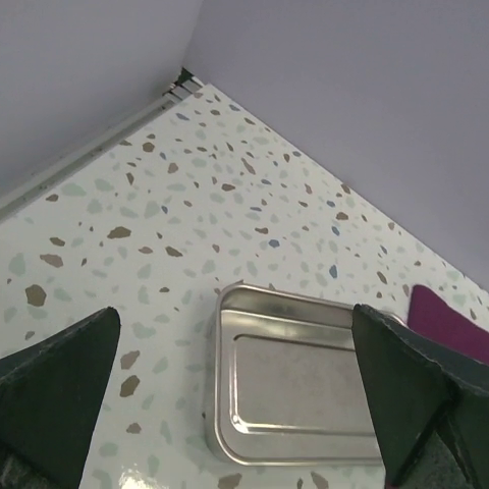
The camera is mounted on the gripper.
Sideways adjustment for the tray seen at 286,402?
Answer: Just about 3.7cm to the right.
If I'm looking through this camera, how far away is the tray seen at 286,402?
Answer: Approximately 38.9cm.
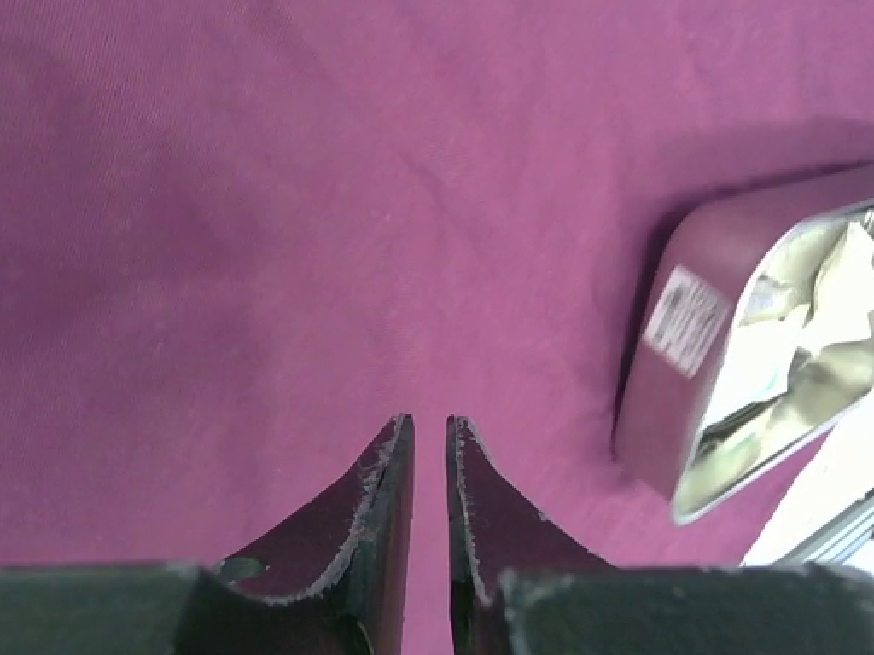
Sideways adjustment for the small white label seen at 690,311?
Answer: Just about 10.1cm to the right.
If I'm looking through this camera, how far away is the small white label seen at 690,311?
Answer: Approximately 27.7cm.
